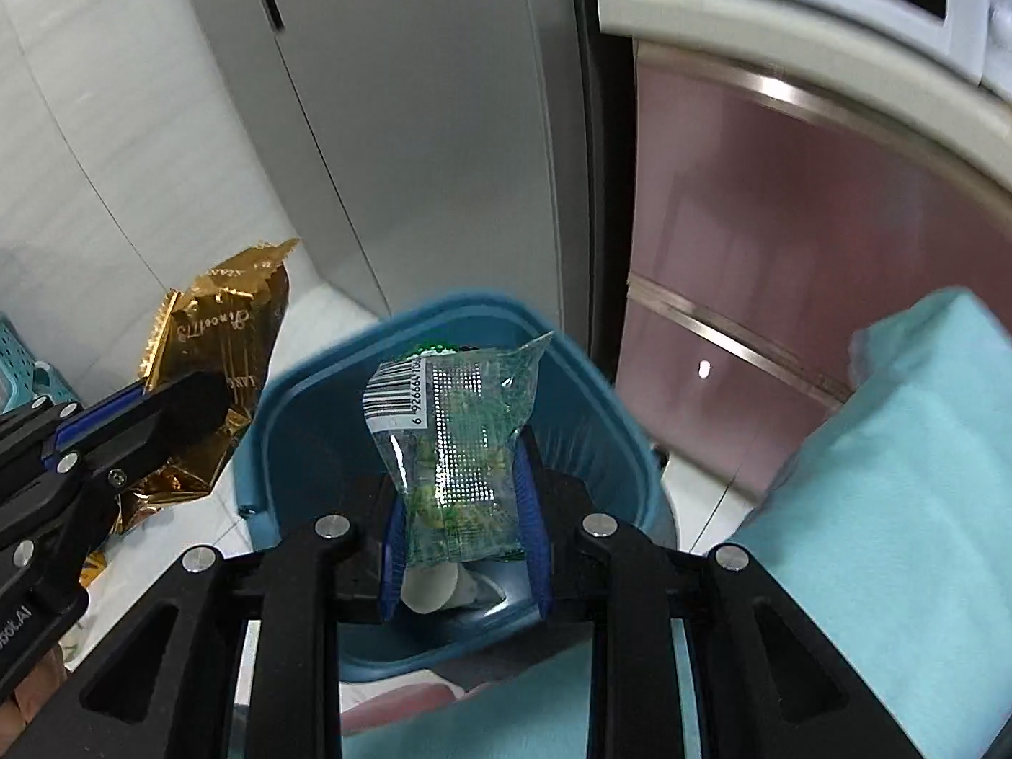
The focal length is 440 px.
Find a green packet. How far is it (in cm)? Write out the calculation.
Pixel: (444, 416)
Opposite edges: (454, 352), (484, 558)
Apparent size = √((484 − 454)² + (558 − 352)²) = 208 px
Physical size ≈ 5.7 cm
Depth = focal length × physical size ÷ apparent size = 440 × 5.7 ÷ 208 = 12.1 cm
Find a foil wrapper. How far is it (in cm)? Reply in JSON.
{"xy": [224, 326], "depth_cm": 11.5}
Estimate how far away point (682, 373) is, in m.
0.608
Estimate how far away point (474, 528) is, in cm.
10.3
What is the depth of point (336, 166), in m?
0.774
